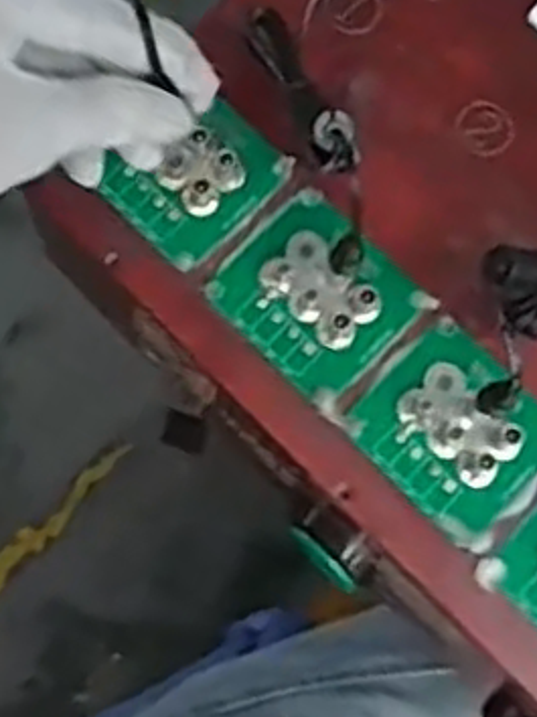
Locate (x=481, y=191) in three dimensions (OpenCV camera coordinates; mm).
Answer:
(85, -67, 482)

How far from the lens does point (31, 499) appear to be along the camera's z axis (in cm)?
118.4

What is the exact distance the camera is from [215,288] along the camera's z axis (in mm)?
458

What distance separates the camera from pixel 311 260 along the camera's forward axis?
0.463 metres

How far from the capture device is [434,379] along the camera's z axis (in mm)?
459

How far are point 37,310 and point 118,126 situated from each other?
0.821 m

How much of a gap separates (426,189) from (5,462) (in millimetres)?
804

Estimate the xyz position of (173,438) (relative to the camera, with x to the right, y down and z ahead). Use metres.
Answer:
(-0.097, 0.080, 1.202)

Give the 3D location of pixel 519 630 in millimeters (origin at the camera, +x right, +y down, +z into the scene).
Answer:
(91, 99, 449)

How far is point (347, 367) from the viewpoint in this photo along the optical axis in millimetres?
458

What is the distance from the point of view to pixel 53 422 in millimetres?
1201

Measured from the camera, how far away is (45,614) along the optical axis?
1144 mm

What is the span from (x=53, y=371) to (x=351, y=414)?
793mm

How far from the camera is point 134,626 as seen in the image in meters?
1.144

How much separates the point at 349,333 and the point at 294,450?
0.050m

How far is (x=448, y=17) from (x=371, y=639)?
1.104 feet

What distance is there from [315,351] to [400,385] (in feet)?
0.114

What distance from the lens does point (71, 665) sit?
3.705 feet
